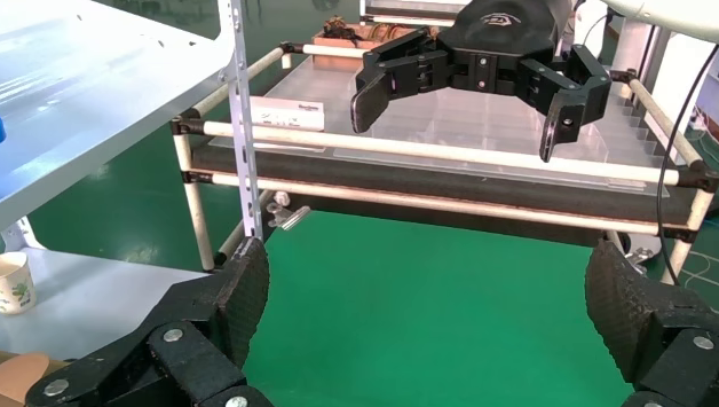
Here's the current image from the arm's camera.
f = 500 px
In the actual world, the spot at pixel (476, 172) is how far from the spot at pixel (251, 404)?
Around 0.953 m
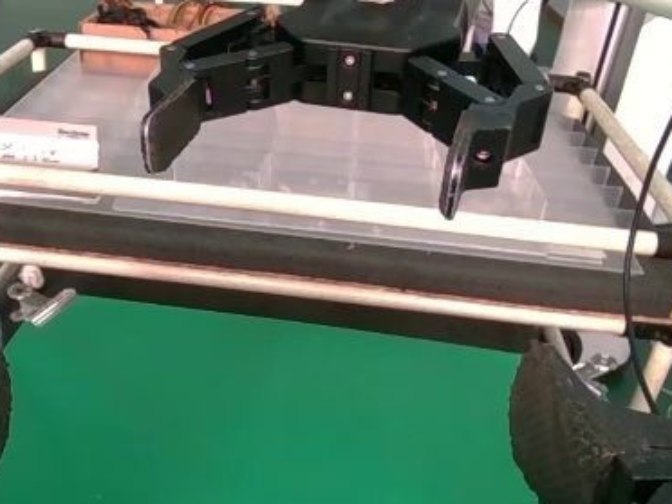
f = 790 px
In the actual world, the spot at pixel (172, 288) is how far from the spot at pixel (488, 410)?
Around 0.467 m
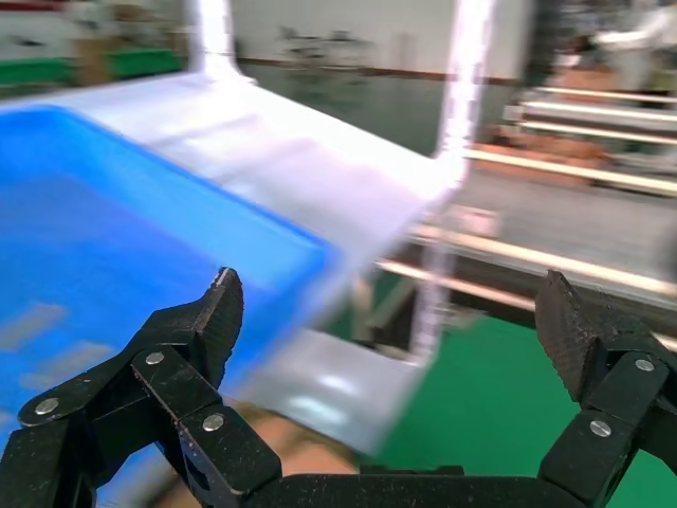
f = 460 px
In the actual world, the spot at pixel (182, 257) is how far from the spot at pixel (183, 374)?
Around 0.333 m
